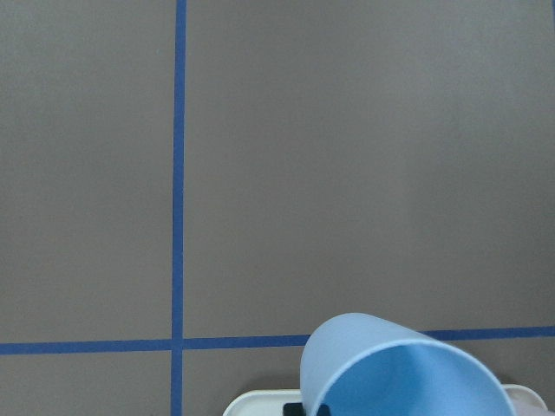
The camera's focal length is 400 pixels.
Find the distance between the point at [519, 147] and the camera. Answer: 0.413 metres
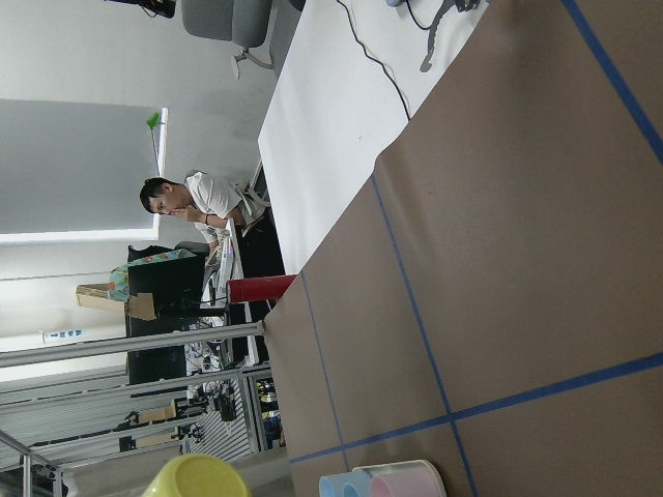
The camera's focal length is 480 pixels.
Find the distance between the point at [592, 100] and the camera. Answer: 0.433 metres
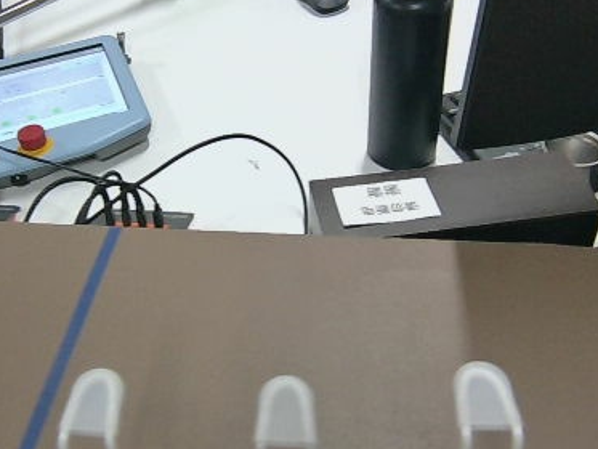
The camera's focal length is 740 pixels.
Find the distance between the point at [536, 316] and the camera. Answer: 0.484 metres
